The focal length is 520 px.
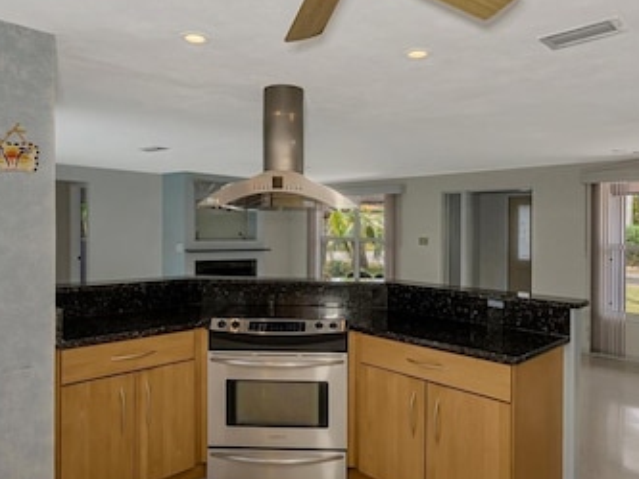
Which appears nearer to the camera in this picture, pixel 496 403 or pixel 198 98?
pixel 496 403

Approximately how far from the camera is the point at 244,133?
14.8 feet

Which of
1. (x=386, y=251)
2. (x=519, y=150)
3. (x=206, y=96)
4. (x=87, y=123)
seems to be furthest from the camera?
(x=386, y=251)

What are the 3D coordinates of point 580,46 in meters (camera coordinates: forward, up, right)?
(2.37, 0.89, 1.19)

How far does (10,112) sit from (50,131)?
7.0 inches

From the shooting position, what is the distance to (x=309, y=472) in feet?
9.68

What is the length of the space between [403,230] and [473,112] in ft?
15.2

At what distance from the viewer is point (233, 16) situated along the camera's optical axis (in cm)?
206

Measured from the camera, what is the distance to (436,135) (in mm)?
4569

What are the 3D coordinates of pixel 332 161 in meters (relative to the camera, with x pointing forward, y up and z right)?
(6.38, 0.97, 0.16)

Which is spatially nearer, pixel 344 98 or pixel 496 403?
pixel 496 403

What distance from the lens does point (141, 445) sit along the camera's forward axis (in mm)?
2772

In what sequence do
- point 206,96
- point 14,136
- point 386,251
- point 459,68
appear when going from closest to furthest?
point 14,136
point 459,68
point 206,96
point 386,251

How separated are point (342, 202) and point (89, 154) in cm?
404

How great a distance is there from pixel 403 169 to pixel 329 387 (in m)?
4.70

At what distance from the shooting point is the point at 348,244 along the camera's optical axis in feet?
30.3

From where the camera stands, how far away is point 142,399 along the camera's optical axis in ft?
9.10

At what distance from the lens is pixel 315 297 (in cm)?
359

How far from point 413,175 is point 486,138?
3110 mm

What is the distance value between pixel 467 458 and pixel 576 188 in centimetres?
485

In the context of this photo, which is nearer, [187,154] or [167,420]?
[167,420]

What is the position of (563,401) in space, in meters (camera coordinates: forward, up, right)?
(2.75, -0.85, 1.28)

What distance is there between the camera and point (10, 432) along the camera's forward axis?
224 cm
